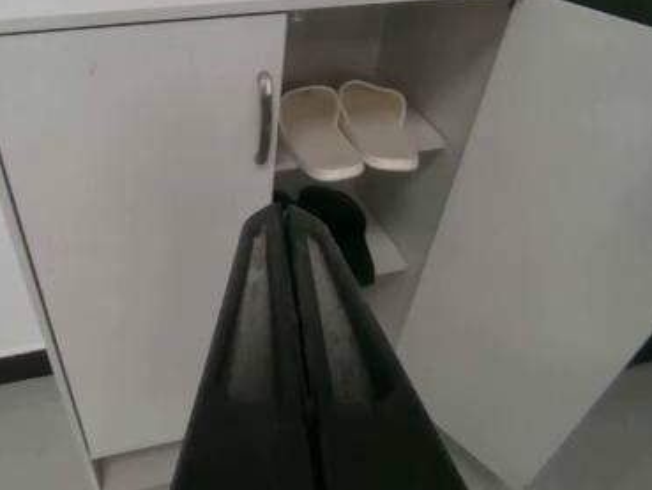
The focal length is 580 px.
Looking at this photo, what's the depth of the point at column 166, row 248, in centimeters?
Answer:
62.1
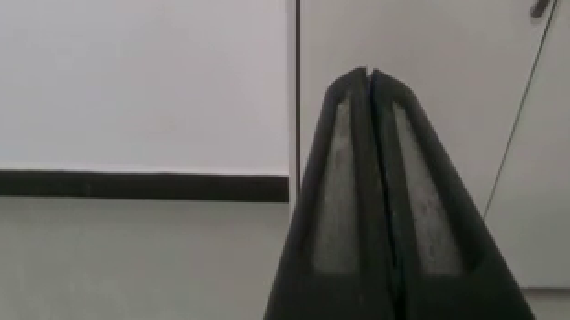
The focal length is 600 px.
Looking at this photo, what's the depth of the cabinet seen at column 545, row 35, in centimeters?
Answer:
63.1
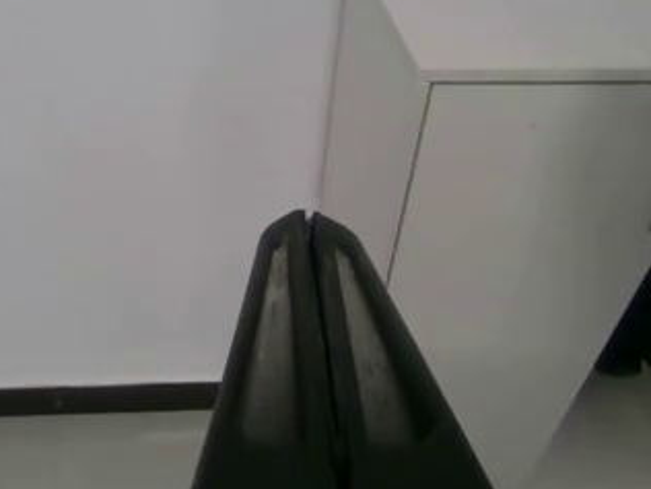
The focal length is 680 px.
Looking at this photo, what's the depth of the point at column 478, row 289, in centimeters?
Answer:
65.9
